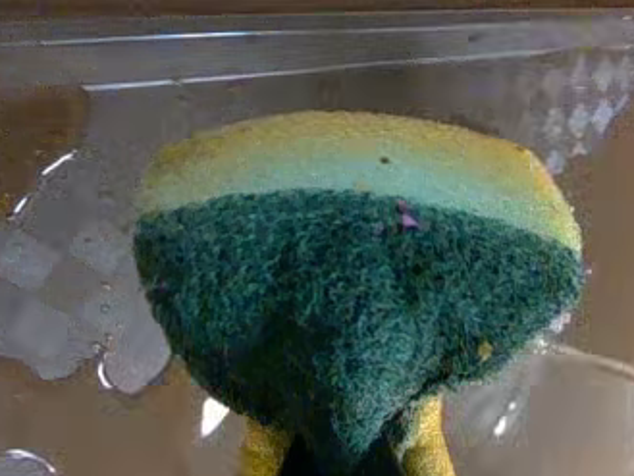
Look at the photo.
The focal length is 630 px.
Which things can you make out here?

A sponge, yellow gripping tips and a clear plastic tray or container.

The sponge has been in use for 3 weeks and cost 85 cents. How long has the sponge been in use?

3 weeks

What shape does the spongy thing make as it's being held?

It fans out like a mushroom cap, with a rounded top and a pinched bottom.

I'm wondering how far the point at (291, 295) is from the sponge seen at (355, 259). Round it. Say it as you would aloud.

one centimetre

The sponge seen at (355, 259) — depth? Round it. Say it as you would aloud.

eight centimetres

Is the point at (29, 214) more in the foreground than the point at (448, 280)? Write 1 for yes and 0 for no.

0

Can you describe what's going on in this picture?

A two-layer sponge, with a dark green scouring side and a yellowish soft side, is pinched at the bottom of the view. Behind it is a clear plastic surface with shiny highlights and a checkered pattern in places, over something brown.

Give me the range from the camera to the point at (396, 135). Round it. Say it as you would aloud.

nine centimetres

